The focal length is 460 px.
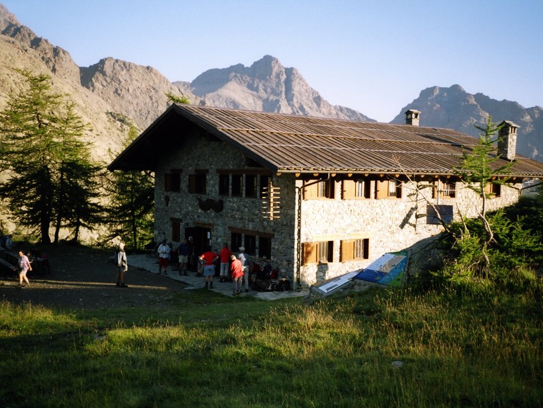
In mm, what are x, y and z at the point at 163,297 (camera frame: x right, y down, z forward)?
(-3917, 3399, 16805)

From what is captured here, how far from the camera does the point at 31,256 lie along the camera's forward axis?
2053cm

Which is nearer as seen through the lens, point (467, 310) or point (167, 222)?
point (467, 310)

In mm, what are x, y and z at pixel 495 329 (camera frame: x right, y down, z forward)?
(3897, 2183, 7893)

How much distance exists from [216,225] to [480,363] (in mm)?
16304

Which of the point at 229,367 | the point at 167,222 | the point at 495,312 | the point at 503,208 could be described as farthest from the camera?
the point at 167,222

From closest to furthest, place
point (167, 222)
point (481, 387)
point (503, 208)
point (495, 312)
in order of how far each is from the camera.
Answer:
point (481, 387), point (495, 312), point (503, 208), point (167, 222)

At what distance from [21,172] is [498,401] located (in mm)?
29885

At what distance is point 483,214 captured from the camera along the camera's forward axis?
35.9 ft

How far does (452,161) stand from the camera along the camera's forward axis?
22.5m

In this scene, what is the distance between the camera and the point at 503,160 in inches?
1003

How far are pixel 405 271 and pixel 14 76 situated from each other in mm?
85432

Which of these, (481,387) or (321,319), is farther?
(321,319)

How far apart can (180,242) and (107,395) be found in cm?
1820

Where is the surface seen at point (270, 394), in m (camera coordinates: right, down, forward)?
(-0.01, 2.58, 6.23)

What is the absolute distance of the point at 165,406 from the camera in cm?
610

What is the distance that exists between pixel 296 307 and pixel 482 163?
5791 millimetres

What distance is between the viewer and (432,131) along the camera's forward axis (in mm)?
30086

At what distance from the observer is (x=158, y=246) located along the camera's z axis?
78.5ft

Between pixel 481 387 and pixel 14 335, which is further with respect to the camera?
pixel 14 335

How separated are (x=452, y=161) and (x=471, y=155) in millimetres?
12064

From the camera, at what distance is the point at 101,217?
1224 inches

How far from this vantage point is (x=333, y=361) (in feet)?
23.8
